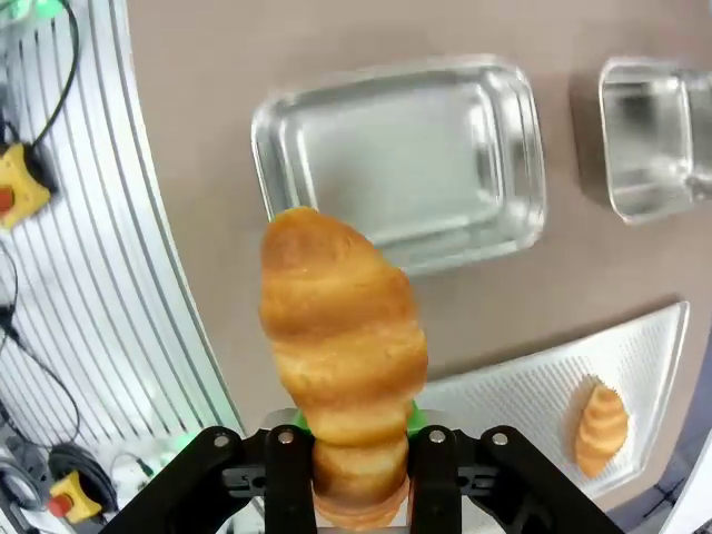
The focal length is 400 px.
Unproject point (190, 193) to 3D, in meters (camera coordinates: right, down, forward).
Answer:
(-0.128, -0.063, 0.290)

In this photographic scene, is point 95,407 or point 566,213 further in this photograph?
point 95,407

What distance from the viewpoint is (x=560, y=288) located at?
1.143ft

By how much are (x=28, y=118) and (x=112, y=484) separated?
0.588 metres

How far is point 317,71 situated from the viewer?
0.270 metres

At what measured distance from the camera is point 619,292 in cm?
35.8

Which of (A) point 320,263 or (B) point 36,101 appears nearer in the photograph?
(A) point 320,263

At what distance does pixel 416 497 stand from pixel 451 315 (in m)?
0.273

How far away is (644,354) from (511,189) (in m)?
0.297

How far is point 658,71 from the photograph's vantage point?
25.6cm

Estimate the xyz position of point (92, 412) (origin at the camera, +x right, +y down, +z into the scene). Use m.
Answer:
(-0.410, 0.213, 0.509)

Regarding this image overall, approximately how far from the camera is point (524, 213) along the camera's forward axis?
271 millimetres

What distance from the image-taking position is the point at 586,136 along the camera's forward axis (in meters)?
0.277

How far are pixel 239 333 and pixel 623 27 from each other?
1.483 ft

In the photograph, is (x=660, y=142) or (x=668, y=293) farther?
(x=668, y=293)

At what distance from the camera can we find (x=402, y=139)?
28.7 centimetres

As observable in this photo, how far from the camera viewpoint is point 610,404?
37.0 centimetres

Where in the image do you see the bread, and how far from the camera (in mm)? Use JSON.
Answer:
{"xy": [343, 333], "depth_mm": 100}
